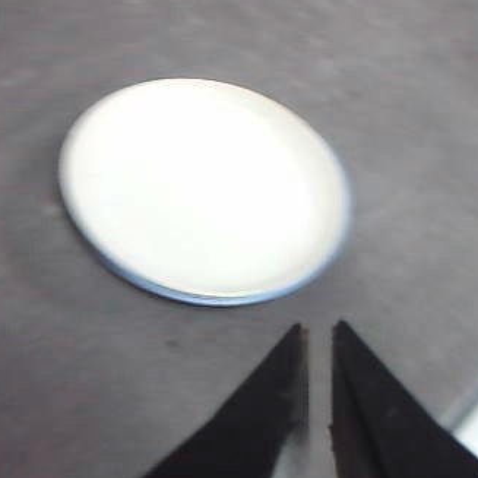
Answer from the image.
I'd like to know the width of the white plate.
a. 5 in
b. 2 in
c. 9 in
d. 1 in
c

Camera distance of the white plate?
a. 40 in
b. 20 in
c. 10 in
b

